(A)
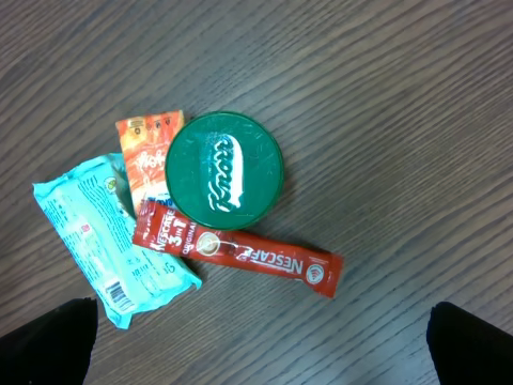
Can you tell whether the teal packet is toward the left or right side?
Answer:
Left
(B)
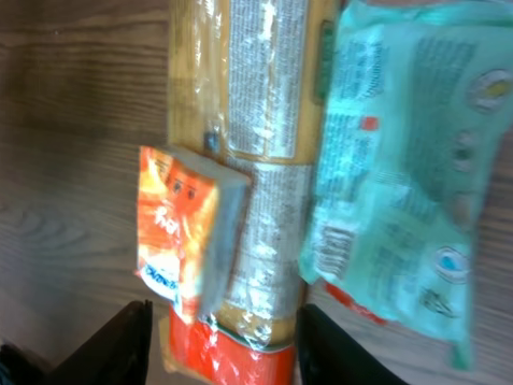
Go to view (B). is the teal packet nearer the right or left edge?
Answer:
Right
